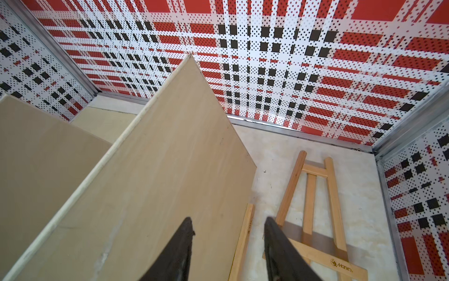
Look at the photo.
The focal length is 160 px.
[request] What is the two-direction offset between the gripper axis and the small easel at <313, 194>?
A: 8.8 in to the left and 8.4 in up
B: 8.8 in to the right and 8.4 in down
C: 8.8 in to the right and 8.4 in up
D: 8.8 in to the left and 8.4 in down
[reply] B
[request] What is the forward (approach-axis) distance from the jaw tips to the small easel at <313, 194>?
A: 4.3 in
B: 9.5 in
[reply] B
